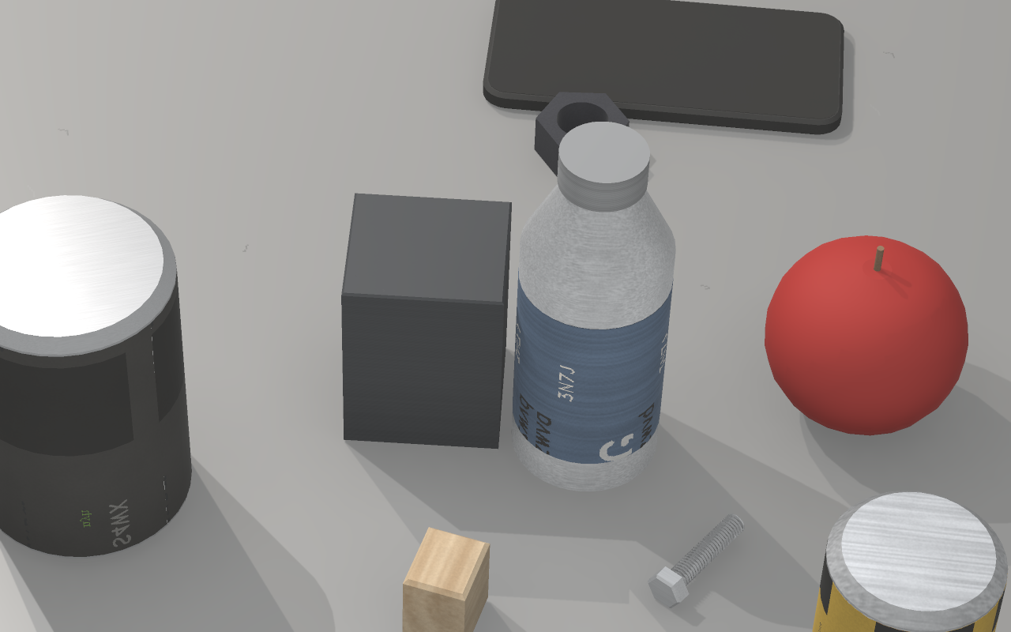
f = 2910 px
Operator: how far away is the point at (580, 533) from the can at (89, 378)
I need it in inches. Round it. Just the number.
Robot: 7
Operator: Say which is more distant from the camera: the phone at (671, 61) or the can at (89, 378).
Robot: phone
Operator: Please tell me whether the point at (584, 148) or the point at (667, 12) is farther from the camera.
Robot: point at (667, 12)
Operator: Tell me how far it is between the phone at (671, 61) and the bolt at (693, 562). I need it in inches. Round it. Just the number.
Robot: 10
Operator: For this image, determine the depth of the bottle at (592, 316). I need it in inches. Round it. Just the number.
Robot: 38
